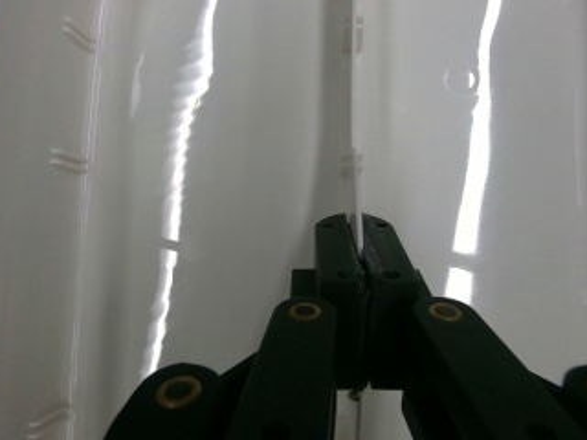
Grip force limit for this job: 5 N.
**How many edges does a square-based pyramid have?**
Eight edges

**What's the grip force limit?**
5 N

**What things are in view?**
A black gripper with brass-coloured rings, a thin pale upright edge, and a glossy white surface with small raised ridges and bright reflections.

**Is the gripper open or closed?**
It is closed or nearly closed, with its fingertips on either side of a thin pale edge.

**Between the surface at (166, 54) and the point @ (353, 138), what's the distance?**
9.5 centimetres

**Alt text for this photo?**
A black robot gripper points at a thin upright edge running along a glossy white surface.

